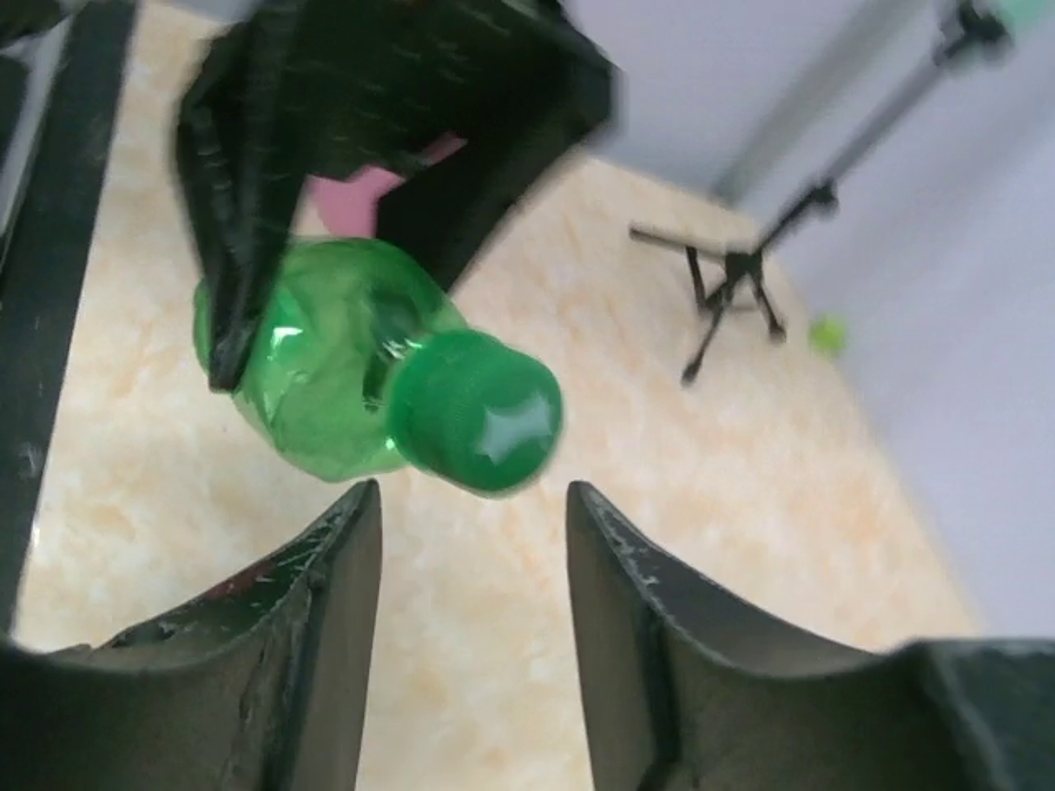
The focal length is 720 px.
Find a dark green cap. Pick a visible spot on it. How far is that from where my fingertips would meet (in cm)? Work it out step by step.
Where the fingertips would meet: at (475, 499), depth ≈ 14.9 cm
Dark green cap: at (477, 394), depth ≈ 13.1 cm
Forward = object depth - fingertip depth = 13.1 - 14.9 = -1.8 cm
Right of the fingertips ≈ 0.1 cm
Down from the fingertips ≈ -2.2 cm
Straight-line distance = sqrt(forward^2 + right^2 + down^2) = sqrt((-1.8)^2 + 0.1^2 + (-2.2)^2) = 2.8 cm
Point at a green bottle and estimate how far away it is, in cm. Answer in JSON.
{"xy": [379, 388], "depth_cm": 15.5}
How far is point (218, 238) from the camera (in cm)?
19.4
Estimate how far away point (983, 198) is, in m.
0.661
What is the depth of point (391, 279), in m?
0.176
